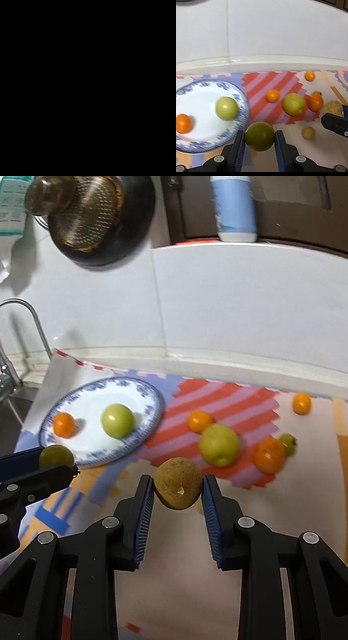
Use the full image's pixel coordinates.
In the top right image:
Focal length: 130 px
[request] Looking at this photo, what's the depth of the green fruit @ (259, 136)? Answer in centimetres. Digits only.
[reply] 10.8
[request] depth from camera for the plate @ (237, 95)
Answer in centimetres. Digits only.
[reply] 32.1
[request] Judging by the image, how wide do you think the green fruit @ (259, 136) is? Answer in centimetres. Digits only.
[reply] 2.6
